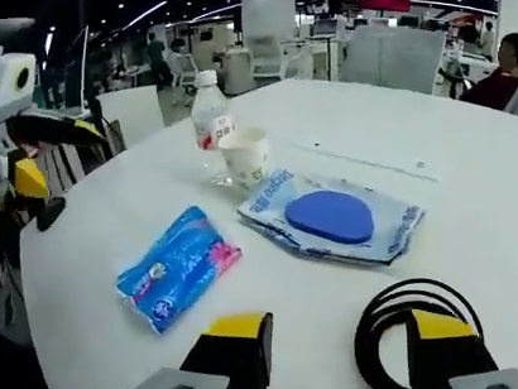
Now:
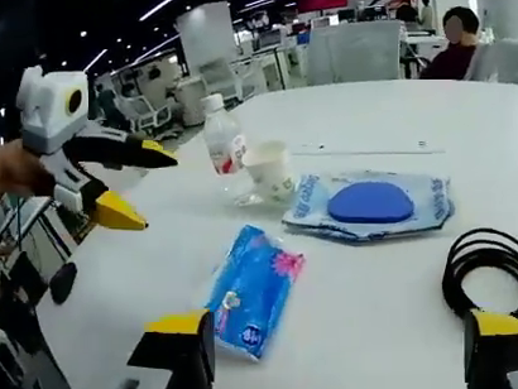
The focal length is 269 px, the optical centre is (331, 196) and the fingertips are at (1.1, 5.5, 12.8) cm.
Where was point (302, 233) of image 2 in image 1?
[251, 227]
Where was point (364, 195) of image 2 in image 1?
[328, 205]
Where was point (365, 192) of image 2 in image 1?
[330, 202]
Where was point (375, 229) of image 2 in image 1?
[320, 244]
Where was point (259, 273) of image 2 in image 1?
[193, 255]
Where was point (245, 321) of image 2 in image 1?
[163, 295]
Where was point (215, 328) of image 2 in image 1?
[134, 293]
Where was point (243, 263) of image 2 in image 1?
[178, 241]
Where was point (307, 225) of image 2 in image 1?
[257, 221]
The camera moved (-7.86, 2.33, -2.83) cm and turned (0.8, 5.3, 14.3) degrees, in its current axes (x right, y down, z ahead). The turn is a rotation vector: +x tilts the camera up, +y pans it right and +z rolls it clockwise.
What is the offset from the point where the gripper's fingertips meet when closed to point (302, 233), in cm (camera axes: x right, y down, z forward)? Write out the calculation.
Same point in image 1: (251, 227)
Lens distortion: small
Without the rotation = (251, 227) rotated by (-0.8, -5.3, -14.3) degrees = (234, 254)
Disparity in x = 234 - 302 = -68 px
Pixels from centre = 234 - 331 = -97 px
Depth = (focal length * move right - pixels from centre * move ahead) / disparity = (269 * (-7.86) - (-97) * (-2.83)) / (-68) = (-2114.34 - 274.51) / (-68) = -2388.85 / (-68) = 35.1 cm
Right of the camera = (x - centre x) * depth / focal length = (302 - 331) * 35.1 / 269 = -3.8 cm
Down from the camera = (y - centre y) * depth / focal length = (233 - 196) * 35.1 / 269 = 4.8 cm
From the fingertips = (right, down, depth) - fingertips = (-3.8, 4.8, 35.1) - (1.1, 5.5, 12.8) = (-4.9, -0.7, 22.3) cm
Between the fingers? no
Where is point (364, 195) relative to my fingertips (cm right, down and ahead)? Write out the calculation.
Same point in image 1: (328, 205)
Lens distortion: small
Without the rotation = (328, 205) rotated by (-0.8, -5.3, -14.3) degrees = (306, 212)
Disparity in x = 306 - 364 = -58 px
Pixels from centre = 306 - 331 = -25 px
Depth = (focal length * move right - pixels from centre * move ahead) / disparity = (269 * (-7.86) - (-25) * (-2.83)) / (-58) = (-2114.34 - 70.75) / (-58) = -2185.09 / (-58) = 37.7 cm
Right of the camera = (x - centre x) * depth / focal length = (364 - 331) * 37.7 / 269 = 4.6 cm
Down from the camera = (y - centre y) * depth / focal length = (195 - 196) * 37.7 / 269 = -0.1 cm
From the fingertips = (right, down, depth) - fingertips = (4.6, -0.1, 37.7) - (1.1, 5.5, 12.8) = (3.5, -5.6, 24.9) cm
Between the fingers? no
